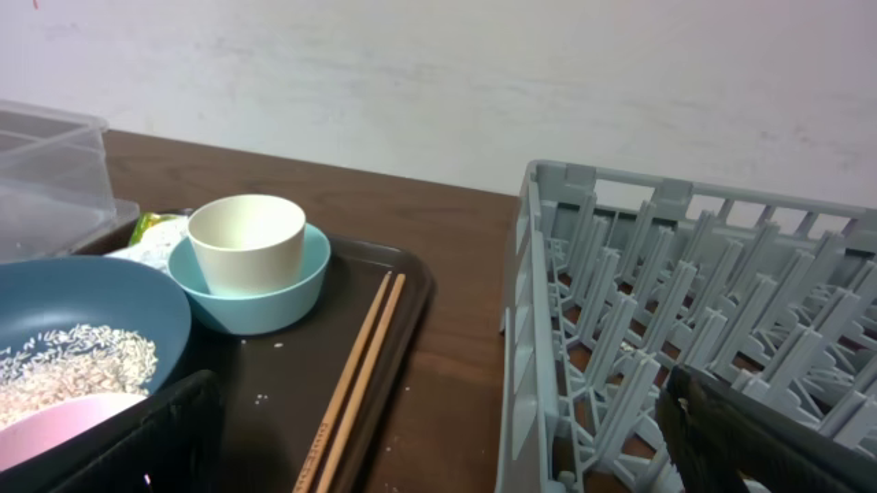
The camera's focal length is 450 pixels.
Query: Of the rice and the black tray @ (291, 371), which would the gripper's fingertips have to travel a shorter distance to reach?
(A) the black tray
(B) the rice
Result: (A) the black tray
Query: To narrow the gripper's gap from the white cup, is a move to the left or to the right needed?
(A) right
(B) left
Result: (B) left
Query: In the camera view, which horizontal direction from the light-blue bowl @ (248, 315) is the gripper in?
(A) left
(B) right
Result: (B) right
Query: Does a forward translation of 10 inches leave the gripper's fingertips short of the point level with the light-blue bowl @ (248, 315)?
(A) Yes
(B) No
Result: (B) No
